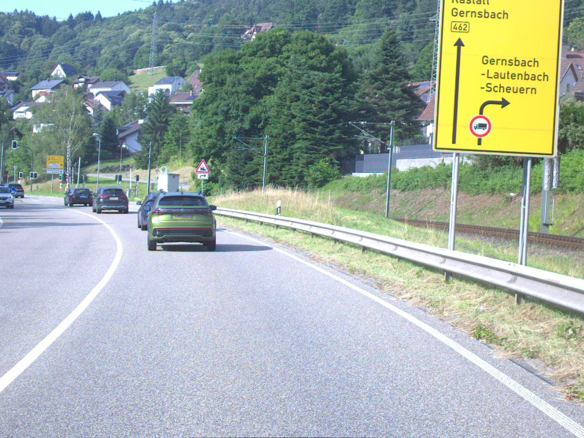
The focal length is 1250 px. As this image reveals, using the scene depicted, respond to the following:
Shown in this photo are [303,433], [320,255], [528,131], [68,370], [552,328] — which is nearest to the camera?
[303,433]

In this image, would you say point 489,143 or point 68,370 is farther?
point 489,143

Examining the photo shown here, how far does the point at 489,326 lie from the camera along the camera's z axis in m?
13.3

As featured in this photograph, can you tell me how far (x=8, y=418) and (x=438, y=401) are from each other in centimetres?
312

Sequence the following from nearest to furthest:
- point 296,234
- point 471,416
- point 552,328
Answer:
1. point 471,416
2. point 552,328
3. point 296,234

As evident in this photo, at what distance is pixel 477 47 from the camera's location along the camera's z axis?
67.1 ft

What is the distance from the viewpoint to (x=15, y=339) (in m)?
13.0

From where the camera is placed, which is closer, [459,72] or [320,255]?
[459,72]

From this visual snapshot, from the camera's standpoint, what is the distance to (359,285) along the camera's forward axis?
66.2 ft

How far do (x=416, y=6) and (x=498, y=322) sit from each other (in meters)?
8.77

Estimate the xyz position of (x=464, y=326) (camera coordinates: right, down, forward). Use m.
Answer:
(1.95, 1.21, 14.19)

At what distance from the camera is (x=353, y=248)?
91.4 feet

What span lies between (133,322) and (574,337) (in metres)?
5.33

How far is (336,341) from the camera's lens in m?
12.7

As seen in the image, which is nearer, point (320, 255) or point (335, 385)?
point (335, 385)

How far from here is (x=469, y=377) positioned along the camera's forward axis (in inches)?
414

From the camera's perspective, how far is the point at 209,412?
8.75 m

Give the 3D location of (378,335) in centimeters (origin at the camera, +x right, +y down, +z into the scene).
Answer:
(93, 124, 1340)

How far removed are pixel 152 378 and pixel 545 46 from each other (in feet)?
39.9

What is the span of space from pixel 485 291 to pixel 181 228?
50.3 ft

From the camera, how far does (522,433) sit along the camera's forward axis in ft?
26.7

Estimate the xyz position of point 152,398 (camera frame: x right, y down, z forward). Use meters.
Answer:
(-1.04, 1.33, 9.37)

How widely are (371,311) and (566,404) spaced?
270 inches
